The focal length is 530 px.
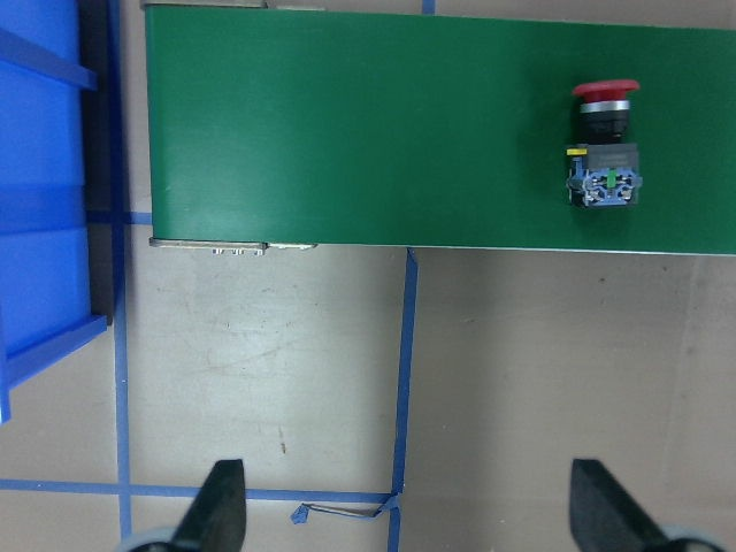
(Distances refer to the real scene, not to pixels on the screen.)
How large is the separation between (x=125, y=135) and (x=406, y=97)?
226 mm

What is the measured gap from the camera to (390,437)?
0.467m

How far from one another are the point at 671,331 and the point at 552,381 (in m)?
0.109

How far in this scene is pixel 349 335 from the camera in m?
0.451

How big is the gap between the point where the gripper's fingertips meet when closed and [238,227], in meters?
0.246

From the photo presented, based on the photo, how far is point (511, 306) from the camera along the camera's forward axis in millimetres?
450

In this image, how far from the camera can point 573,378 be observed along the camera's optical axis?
46.2 centimetres

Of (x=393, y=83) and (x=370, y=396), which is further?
(x=370, y=396)

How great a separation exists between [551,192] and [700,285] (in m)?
0.188

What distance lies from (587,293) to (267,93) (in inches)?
11.82

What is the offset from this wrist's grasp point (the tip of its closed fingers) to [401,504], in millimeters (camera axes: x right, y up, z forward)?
(15, -145, 318)

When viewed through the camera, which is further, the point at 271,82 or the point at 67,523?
the point at 67,523

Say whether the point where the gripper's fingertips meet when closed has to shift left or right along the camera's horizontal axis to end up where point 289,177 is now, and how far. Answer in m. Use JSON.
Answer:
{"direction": "left", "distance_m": 0.068}

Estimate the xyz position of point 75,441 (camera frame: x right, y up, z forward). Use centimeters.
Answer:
(-25.6, -14.1, 46.1)

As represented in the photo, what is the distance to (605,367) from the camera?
18.13 inches

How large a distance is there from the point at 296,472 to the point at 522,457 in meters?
0.201

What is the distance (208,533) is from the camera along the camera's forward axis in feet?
0.373

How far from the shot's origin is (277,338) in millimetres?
450

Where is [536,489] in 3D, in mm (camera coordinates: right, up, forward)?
(149, -190, 479)

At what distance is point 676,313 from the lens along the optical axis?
0.454m

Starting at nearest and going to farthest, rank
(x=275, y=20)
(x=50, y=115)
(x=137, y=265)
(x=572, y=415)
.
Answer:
(x=275, y=20), (x=50, y=115), (x=137, y=265), (x=572, y=415)

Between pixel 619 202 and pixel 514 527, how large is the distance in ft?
1.019

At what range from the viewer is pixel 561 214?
368 mm

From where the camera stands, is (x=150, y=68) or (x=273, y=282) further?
(x=273, y=282)

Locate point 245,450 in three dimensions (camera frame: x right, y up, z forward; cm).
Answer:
(-11.0, -15.0, 46.6)

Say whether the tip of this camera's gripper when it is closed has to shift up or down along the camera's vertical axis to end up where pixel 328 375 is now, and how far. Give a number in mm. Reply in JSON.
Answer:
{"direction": "down", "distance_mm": 26}

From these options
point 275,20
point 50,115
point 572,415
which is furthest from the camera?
point 572,415
